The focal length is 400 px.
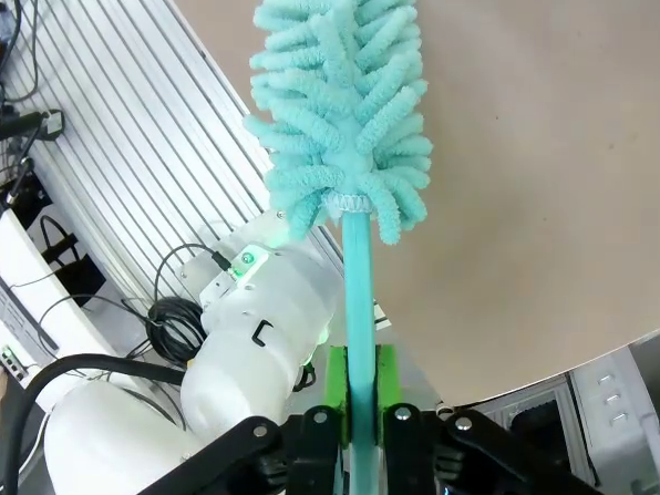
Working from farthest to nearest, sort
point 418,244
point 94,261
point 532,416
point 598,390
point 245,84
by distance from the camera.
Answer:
point 532,416 → point 598,390 → point 94,261 → point 418,244 → point 245,84

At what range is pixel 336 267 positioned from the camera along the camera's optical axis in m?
0.548

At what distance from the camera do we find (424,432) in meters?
0.092

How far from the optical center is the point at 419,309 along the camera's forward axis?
38.7 centimetres

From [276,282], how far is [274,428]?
1.306 ft

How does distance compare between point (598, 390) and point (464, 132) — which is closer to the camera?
point (464, 132)

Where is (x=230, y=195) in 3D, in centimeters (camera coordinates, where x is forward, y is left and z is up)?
(53.6, 13.7, 7.2)

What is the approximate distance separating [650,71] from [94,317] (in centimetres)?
87.6

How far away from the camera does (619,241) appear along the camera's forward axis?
0.304 metres

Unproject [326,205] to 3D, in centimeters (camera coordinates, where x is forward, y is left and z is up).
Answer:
(12.3, 0.1, 1.3)

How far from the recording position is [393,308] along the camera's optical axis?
0.393 m

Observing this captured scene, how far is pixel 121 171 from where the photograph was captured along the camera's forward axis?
1.837 feet

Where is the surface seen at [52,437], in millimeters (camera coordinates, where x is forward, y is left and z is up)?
(243, 229, -155)

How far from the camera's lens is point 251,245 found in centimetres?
54.7

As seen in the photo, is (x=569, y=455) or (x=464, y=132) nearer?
(x=464, y=132)

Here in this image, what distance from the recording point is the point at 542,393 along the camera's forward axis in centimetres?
131.9

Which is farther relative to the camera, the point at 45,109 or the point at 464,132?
the point at 45,109

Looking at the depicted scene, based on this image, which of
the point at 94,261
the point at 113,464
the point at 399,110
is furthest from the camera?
the point at 94,261

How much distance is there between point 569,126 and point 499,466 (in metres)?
0.292

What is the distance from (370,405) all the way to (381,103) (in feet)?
0.315

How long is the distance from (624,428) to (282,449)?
142.3 cm

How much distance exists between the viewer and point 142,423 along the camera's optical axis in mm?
274

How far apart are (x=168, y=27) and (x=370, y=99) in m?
0.468
